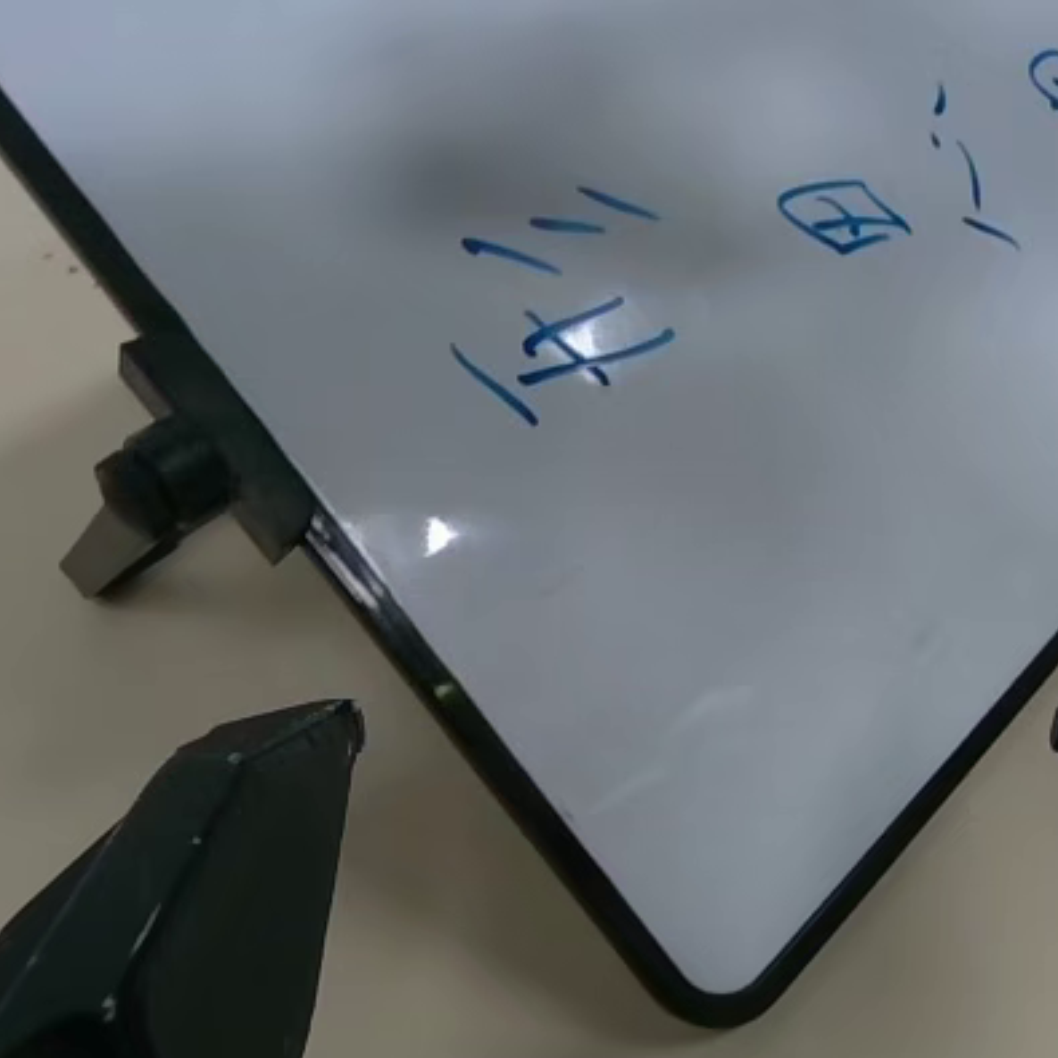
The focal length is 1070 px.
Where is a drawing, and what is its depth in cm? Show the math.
Pixel: (815, 207)
Endpoints: (832, 180), (855, 249)
Span in the image = sqrt((855 - 832)**2 + (249 - 180)**2) = 73 px
Physical span ~ 1.4 cm
Depth = focal length * physical span / span in the image = 1070 * 1.4 / 73 = 20.5 cm
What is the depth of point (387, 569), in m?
0.15
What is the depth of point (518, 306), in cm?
16.7
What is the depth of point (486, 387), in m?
0.16
